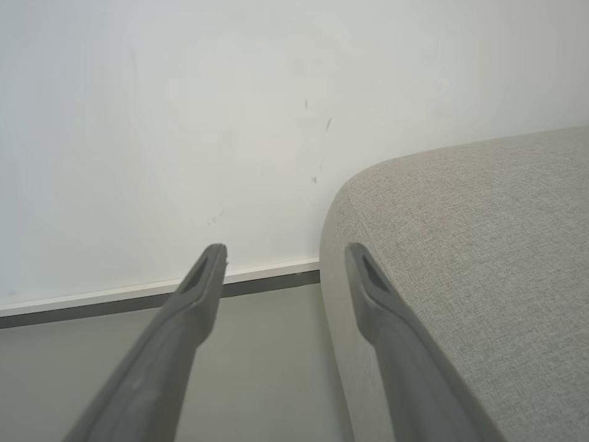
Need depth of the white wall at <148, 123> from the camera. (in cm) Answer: About 46.6 cm from the camera.
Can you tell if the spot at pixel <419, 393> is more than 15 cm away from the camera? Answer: No
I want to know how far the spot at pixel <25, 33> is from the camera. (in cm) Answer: That's 39.6 cm.
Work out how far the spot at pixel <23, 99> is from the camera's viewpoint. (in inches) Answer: Close to 17.2 in.
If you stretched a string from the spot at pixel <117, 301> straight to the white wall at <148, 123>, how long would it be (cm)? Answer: I get 41.4 cm.
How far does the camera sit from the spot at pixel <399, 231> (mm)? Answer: Depth: 255 mm.
